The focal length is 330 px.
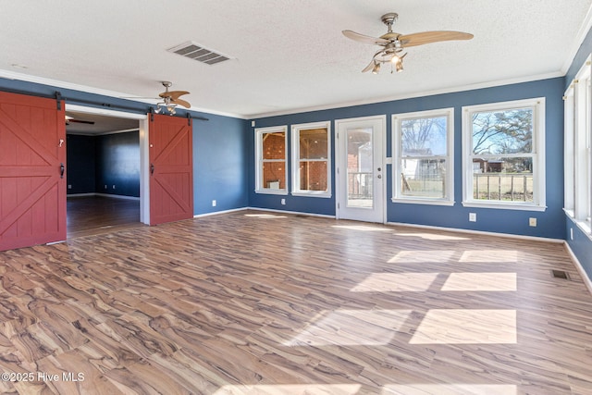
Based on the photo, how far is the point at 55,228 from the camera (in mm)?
4891

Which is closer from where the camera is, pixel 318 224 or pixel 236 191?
pixel 318 224

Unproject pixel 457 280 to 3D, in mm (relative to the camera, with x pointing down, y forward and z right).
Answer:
(796, 3117, 1544)

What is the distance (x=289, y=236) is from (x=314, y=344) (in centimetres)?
322

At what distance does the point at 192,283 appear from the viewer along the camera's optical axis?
307 cm

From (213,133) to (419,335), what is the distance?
21.2ft

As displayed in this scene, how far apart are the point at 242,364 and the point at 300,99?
205 inches

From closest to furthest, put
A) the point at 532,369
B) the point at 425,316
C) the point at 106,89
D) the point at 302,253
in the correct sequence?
1. the point at 532,369
2. the point at 425,316
3. the point at 302,253
4. the point at 106,89

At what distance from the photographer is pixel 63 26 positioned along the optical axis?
2.98 meters

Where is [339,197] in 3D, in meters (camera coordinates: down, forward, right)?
(0.00, 6.85, 0.90)

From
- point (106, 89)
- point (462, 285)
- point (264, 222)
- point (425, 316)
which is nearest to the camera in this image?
point (425, 316)

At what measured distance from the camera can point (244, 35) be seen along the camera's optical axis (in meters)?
3.19

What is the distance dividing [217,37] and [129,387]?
3.01 meters

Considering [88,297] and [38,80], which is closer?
[88,297]

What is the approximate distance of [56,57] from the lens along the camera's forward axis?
3799mm

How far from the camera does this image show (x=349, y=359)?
1.84 meters

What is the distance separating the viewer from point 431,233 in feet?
17.5

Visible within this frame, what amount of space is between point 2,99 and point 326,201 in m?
5.50

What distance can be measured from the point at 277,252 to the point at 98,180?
448 inches

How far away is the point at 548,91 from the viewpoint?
15.0 ft

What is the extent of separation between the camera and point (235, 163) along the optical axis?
26.5 feet

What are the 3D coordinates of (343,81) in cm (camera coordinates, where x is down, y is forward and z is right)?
(-175, 493, 72)

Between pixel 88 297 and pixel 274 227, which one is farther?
pixel 274 227
